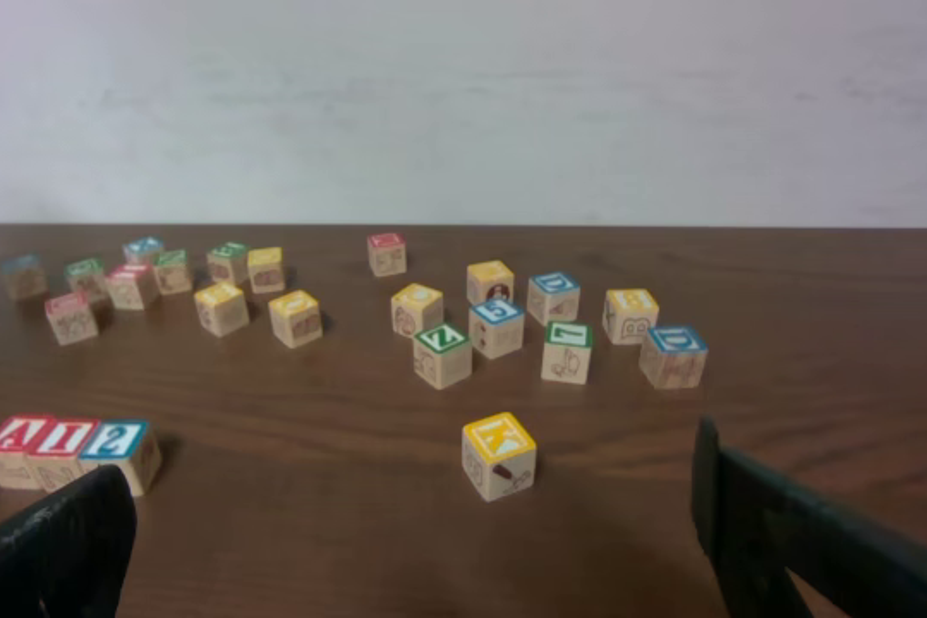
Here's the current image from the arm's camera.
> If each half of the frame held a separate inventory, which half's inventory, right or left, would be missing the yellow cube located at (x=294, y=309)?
Right
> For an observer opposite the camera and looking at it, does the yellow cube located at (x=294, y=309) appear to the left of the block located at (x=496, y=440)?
No
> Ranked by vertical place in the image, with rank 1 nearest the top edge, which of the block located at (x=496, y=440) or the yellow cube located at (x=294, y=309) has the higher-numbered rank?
The block
